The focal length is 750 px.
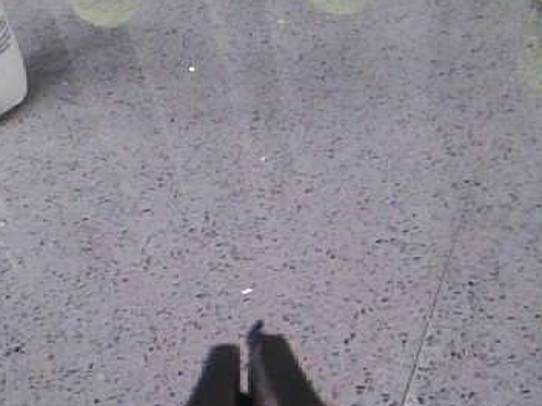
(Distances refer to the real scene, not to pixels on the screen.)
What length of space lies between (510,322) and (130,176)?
0.674 feet

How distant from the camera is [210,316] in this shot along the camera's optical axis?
31.7 centimetres

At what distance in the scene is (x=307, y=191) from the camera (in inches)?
14.42

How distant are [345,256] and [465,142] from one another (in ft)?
0.305

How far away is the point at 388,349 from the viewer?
0.291 meters

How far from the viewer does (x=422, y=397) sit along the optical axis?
0.896 ft

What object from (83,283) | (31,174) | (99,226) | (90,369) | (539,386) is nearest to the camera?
(539,386)

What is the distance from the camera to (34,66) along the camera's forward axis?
1.658ft

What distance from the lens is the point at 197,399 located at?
0.095 m

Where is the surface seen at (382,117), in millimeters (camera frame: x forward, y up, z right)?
(399, 45, 59)

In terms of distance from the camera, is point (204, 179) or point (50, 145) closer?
point (204, 179)

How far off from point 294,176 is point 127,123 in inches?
4.63

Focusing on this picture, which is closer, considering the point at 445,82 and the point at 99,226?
the point at 99,226

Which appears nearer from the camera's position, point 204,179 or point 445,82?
point 204,179

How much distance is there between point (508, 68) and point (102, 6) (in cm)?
30.2

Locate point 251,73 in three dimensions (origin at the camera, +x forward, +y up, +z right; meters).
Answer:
(0.455, 0.079, -0.012)

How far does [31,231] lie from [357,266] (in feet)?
0.547

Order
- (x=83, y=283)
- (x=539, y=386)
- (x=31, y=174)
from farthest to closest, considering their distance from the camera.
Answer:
(x=31, y=174) → (x=83, y=283) → (x=539, y=386)

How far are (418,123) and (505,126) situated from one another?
0.043 m

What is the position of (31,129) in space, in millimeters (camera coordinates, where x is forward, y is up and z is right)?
(447, 44, -143)

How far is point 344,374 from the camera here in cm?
28.5

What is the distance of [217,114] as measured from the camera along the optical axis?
0.427 m

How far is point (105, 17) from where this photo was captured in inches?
21.40
